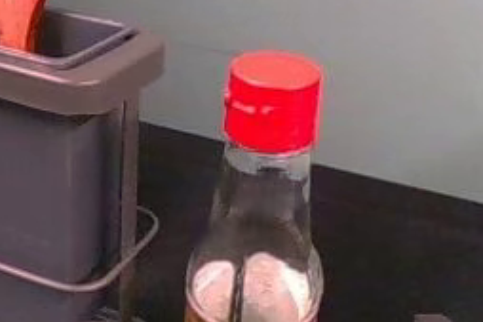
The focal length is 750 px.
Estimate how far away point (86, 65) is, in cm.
24.8
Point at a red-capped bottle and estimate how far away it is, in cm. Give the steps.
Location: (253, 269)
Edges: (189, 268), (322, 277)
Apparent span = sqrt((322 - 189)^2 + (277 - 268)^2) = 133 px
Actual span ≈ 4.4 cm
Distance from the camera = focal length * actual span / apparent span = 750 * 4.4 / 133 = 24.8 cm
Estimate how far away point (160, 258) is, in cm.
43.1
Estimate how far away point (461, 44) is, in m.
0.78
